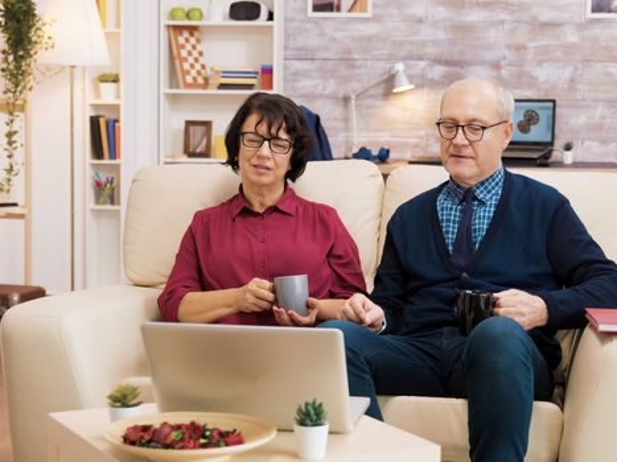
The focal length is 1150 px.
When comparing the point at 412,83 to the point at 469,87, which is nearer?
the point at 469,87

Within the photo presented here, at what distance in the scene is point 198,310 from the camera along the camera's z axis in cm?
276

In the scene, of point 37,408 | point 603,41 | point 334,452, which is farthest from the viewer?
point 603,41

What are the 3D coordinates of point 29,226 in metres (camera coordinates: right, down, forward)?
(-1.45, -0.02, 6.01)

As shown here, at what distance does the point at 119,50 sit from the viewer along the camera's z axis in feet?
21.9

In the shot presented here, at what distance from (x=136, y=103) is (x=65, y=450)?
4660 mm

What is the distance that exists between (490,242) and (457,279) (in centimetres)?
12

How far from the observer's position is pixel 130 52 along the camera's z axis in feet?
21.0

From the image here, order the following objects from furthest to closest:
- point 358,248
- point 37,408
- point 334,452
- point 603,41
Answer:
point 603,41
point 358,248
point 37,408
point 334,452

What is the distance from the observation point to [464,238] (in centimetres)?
276

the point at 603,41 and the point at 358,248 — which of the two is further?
the point at 603,41

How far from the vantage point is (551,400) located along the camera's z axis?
8.47 feet

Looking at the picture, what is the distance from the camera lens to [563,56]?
6459 millimetres

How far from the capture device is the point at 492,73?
21.4 feet

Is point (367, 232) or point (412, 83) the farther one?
point (412, 83)

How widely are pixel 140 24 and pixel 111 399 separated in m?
4.74

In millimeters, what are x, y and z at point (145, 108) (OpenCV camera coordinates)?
(-925, -696, 6566)

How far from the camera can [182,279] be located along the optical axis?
9.35 feet

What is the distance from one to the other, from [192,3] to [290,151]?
412 cm

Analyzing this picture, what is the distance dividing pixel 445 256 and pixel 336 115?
157 inches

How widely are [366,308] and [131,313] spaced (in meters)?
0.60

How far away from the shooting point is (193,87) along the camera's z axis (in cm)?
666

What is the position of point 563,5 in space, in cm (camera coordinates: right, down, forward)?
(143, -126, 644)
